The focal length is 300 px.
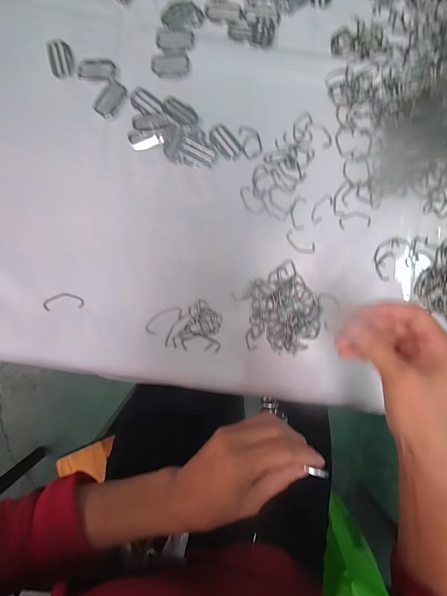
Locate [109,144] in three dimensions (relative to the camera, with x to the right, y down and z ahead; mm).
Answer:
(-138, -186, 361)

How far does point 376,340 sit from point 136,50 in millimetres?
423

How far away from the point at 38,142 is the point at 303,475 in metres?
0.45

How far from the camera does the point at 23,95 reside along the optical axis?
13.96 inches

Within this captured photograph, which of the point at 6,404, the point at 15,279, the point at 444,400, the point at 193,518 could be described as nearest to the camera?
the point at 444,400

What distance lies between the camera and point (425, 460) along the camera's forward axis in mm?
216

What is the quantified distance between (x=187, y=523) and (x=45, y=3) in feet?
1.92

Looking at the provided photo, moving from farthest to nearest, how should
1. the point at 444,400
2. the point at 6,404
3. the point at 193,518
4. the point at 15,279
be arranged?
the point at 6,404 > the point at 15,279 > the point at 193,518 > the point at 444,400

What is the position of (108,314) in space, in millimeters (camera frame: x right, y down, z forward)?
(-134, 19, 348)

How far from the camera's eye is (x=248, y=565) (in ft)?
0.94

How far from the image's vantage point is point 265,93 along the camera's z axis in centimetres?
36.8

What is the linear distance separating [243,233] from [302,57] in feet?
0.76

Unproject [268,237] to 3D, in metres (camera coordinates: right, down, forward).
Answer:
(0.055, -0.074, 0.362)

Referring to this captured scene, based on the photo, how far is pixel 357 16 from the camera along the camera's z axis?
1.237 feet

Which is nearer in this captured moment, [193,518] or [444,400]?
[444,400]

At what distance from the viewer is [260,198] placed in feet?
1.20

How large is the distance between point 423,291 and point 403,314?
169mm

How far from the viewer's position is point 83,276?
353 millimetres

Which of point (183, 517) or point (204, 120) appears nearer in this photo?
point (183, 517)

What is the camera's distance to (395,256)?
0.36 meters

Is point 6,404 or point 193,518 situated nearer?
point 193,518

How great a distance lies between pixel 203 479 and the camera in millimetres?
234

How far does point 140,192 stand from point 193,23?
218 millimetres
